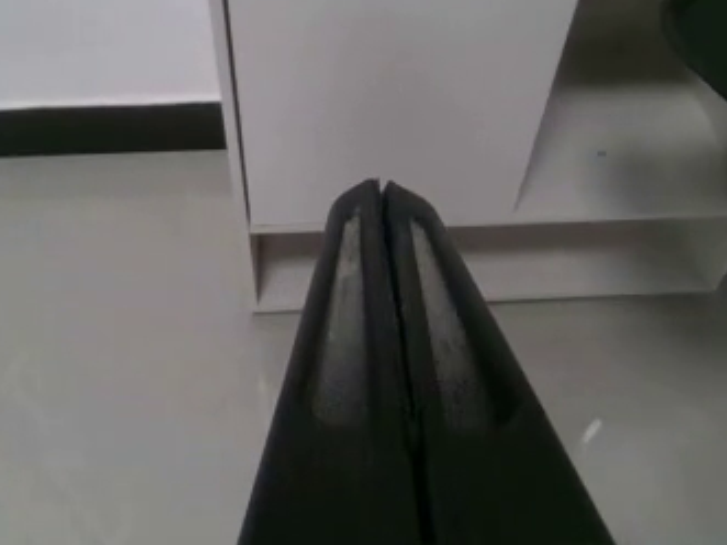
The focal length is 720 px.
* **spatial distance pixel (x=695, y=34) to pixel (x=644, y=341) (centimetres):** 43.3
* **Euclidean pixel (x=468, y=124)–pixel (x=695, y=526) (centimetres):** 39.4
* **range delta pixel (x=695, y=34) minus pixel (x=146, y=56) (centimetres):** -37.4
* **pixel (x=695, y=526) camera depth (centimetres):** 63.3
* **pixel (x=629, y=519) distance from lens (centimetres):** 62.7
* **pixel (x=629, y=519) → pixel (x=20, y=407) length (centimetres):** 54.4
